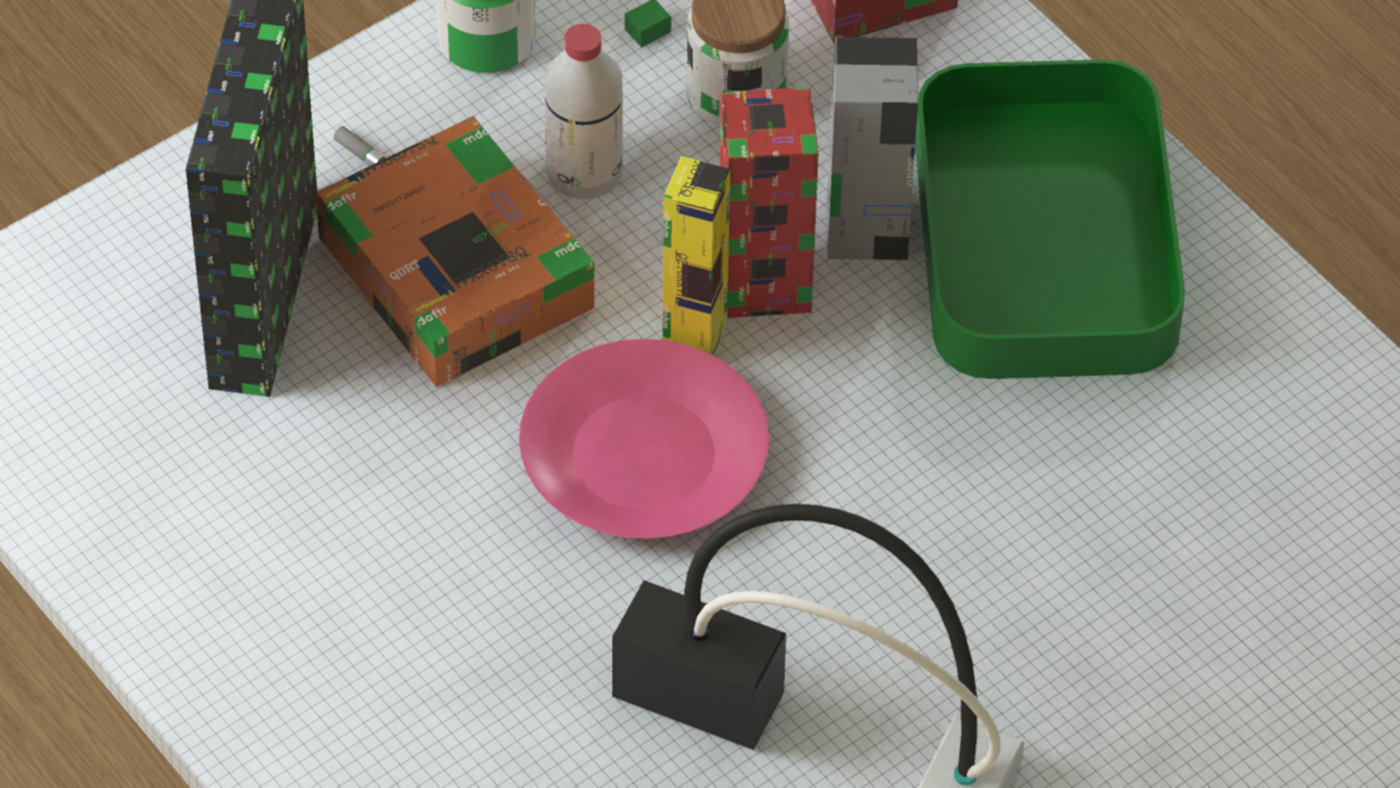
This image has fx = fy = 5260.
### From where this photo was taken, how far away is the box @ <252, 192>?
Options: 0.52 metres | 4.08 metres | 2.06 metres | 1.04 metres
4.08 metres

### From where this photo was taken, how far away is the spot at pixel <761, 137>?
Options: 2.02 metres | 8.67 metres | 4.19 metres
4.19 metres

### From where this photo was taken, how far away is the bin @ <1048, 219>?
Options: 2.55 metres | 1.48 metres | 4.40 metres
4.40 metres

